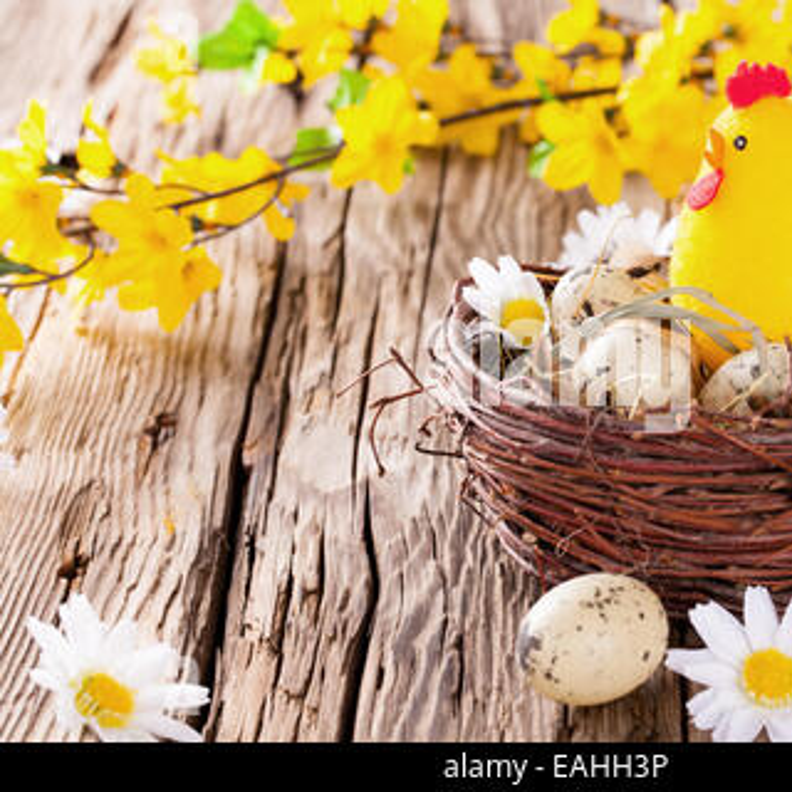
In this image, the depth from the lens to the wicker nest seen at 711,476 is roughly 49.2cm.
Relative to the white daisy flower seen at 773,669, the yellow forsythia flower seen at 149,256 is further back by 12.0cm.
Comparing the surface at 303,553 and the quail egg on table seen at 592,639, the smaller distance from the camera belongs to the quail egg on table seen at 592,639.
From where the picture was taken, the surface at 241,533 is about 57.4cm away.
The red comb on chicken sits 52.0cm from the camera.
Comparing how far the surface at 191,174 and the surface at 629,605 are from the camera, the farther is the surface at 191,174.
